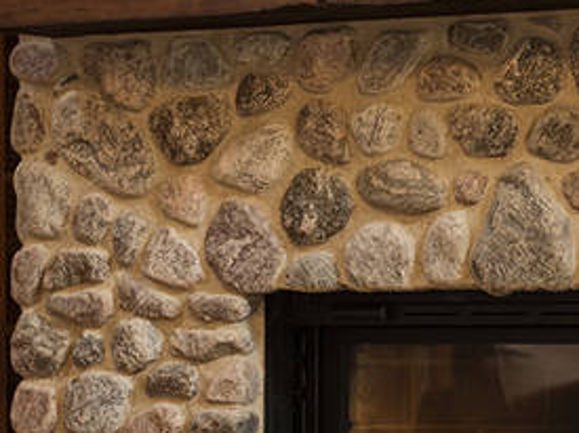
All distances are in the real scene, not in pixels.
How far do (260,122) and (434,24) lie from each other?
37cm

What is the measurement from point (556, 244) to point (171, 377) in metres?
0.80

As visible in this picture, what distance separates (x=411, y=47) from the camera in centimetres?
436

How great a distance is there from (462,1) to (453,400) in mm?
788

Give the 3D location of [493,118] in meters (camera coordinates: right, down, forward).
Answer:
(0.32, -0.16, 4.28)

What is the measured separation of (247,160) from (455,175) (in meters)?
0.41

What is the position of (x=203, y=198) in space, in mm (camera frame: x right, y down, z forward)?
(-146, -30, 4610)

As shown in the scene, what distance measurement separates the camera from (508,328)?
4407 mm

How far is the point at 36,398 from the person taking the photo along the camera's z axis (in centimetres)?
481

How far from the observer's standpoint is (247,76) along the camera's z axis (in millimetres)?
4558

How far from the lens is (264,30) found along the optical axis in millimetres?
4524

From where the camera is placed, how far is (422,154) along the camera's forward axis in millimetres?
4349

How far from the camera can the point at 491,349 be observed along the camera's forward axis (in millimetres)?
4494

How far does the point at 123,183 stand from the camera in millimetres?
4717

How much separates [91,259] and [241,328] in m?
0.33

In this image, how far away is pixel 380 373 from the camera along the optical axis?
4624 mm

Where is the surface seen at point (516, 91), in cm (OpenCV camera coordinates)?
(36, -20, 426)

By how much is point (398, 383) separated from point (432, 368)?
0.24 feet
